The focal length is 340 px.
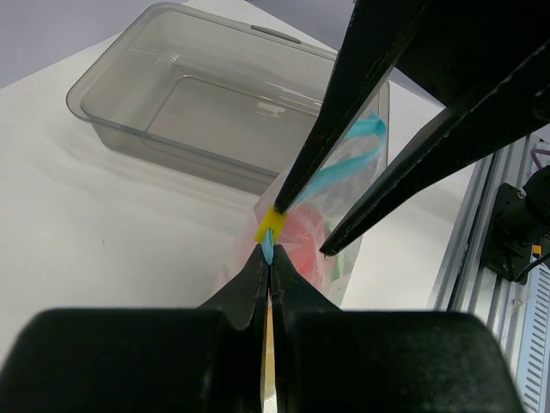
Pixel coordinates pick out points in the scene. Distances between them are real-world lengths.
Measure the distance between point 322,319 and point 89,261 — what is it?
1.416 ft

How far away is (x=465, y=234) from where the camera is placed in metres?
0.54

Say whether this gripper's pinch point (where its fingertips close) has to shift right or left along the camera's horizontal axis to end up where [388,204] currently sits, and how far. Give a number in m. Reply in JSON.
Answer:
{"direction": "right", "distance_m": 0.039}

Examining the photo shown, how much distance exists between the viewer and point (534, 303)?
49.3 centimetres

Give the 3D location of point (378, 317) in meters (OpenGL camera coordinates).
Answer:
(0.010, -0.011, -0.033)

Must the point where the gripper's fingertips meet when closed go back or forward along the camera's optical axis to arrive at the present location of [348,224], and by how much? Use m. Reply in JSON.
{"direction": "back", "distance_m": 0.030}

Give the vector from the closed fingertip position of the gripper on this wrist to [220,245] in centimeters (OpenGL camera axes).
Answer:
(-7.2, -2.8, -29.3)

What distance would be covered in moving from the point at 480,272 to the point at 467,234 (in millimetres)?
66

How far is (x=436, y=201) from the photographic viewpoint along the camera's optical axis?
22.24 inches

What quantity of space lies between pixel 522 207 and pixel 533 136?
1.072 feet

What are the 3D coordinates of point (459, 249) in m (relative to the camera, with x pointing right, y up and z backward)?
(0.287, -0.062, -0.522)

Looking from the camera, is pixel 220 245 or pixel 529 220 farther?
pixel 529 220

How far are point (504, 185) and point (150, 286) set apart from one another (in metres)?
0.62

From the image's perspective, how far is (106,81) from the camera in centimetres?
45.9

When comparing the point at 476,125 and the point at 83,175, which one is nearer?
the point at 476,125

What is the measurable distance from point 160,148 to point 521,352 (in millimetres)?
552

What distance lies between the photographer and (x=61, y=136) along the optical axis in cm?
48.4

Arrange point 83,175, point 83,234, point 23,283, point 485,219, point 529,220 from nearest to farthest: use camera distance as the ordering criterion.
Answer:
point 23,283
point 83,234
point 83,175
point 529,220
point 485,219

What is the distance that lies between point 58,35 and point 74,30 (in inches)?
1.11

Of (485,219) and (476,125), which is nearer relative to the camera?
(476,125)

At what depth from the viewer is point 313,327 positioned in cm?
3.4

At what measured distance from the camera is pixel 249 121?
22.66 inches

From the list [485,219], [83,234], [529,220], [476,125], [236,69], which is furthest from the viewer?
[236,69]

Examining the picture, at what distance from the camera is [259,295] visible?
3.47 inches

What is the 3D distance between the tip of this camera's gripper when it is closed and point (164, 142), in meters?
0.32

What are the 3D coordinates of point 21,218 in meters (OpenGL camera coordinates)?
(-0.314, -0.011, -0.407)

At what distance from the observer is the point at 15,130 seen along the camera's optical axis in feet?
1.55
